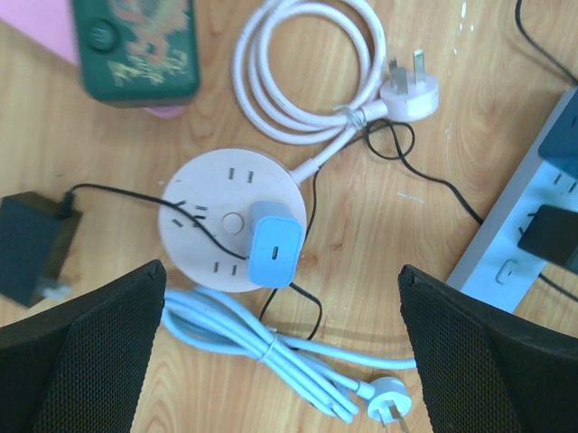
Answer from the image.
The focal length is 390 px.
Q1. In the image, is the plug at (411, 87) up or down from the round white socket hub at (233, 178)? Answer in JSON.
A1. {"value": "up"}

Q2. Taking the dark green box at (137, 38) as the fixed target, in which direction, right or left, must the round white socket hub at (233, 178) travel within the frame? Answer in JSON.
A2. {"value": "left"}

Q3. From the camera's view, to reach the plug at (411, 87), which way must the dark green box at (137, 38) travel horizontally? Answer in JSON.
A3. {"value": "right"}

